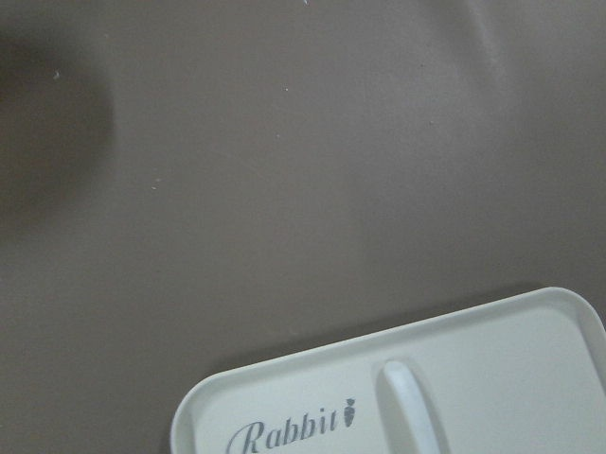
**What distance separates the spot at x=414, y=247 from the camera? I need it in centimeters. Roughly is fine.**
Approx. 33 cm

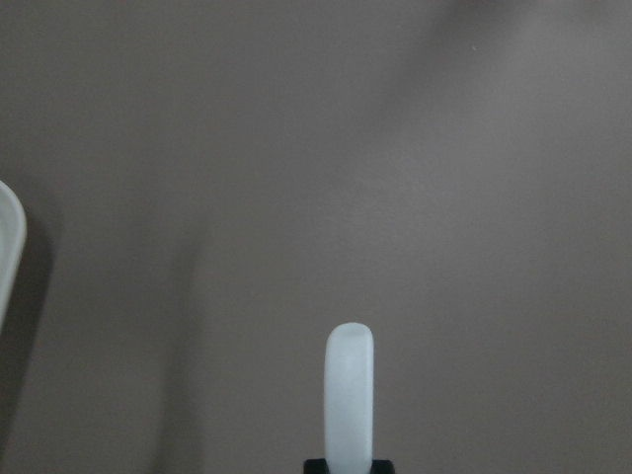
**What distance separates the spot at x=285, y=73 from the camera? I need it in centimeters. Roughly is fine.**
Approx. 32 cm

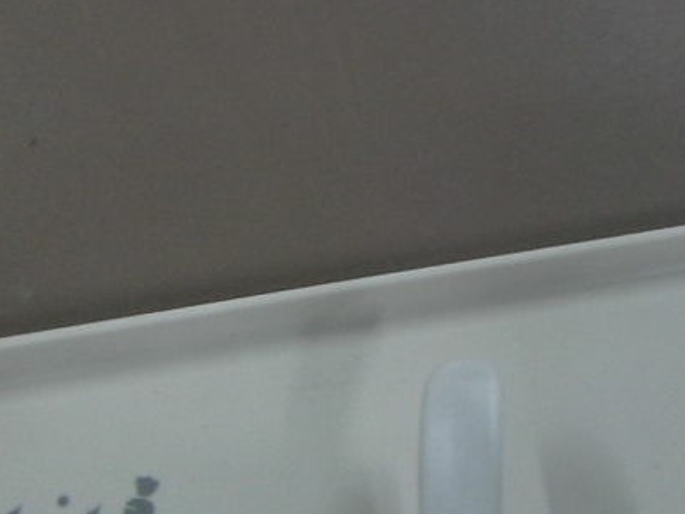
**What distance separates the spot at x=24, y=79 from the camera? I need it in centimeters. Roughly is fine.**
Approx. 23 cm

